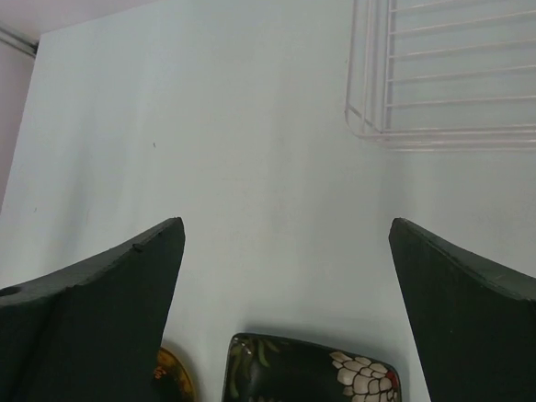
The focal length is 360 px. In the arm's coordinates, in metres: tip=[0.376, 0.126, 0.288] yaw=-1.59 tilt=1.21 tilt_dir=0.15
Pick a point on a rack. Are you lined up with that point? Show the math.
Rack: at (463, 61)
Where the gripper would land if it went straight down: (388, 258)
Gap right in the image ≈ 0.102 m
Gap up in the image ≈ 0.211 m
Image right, in the arm's axes = (cos(yaw), sin(yaw)) = (cos(-1.59), sin(-1.59)) = (-0.019, -1.000)
Image up, in the arm's axes = (-sin(yaw), cos(yaw)) = (1.000, -0.019)
Move = gap right * image right + gap up * image up = 0.102 * (-0.019, -1.000) + 0.211 * (1.000, -0.019) = (0.209, -0.106) m
Goal = tip + move = (0.376, 0.126) + (0.209, -0.106) = (0.585, 0.020) m
Distance to move = sqrt(0.209^2 + (-0.106)^2) = 0.234 m
Lined up (within 0.02 m)? 0.234 >= 0.02, so no
